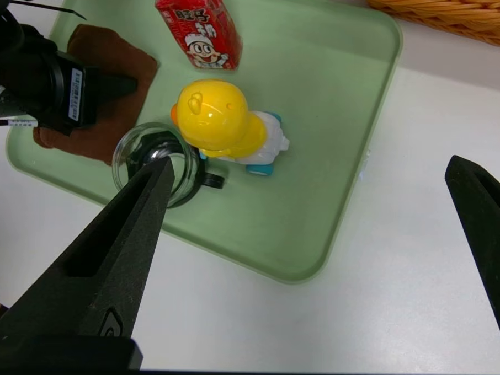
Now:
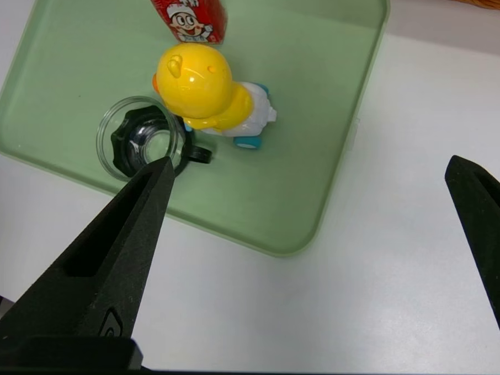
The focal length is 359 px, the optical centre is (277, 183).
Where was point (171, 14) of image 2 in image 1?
[189, 43]
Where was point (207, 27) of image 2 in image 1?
[223, 56]
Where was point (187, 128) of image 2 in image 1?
[202, 156]
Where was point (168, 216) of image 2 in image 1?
[177, 237]
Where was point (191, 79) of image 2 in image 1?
[209, 115]
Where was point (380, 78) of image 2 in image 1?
[391, 110]
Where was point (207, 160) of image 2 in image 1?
[220, 186]
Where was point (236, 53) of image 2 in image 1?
[250, 81]
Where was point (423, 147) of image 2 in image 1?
[432, 180]
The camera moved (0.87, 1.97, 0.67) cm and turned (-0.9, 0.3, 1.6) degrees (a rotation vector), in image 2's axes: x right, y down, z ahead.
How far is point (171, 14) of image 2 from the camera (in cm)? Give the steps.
In image 1: (189, 43)
Lens distortion: small
Without the rotation = (189, 43) rotated by (0.9, -0.3, -1.6) degrees = (182, 39)
Parallax in y = 39 − 14 = 25 px
Pixels from centre = 39 − 183 = -144 px
Depth = (focal length × move down − pixels from centre × move ahead) ÷ parallax = (359 × 1.97 − (-144) × 0.67) ÷ 25 = (707.23 − (-96.48)) ÷ 25 = 803.71 ÷ 25 = 32.1 cm
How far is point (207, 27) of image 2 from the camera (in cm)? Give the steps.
In image 1: (223, 56)
Lens distortion: small
Without the rotation = (223, 56) rotated by (0.9, -0.3, -1.6) degrees = (217, 51)
Parallax in y = 51 − 27 = 24 px
Pixels from centre = 51 − 183 = -132 px
Depth = (focal length × move down − pixels from centre × move ahead) ÷ parallax = (359 × 1.97 − (-132) × 0.67) ÷ 24 = (707.23 − (-88.44)) ÷ 24 = 795.67 ÷ 24 = 33.2 cm
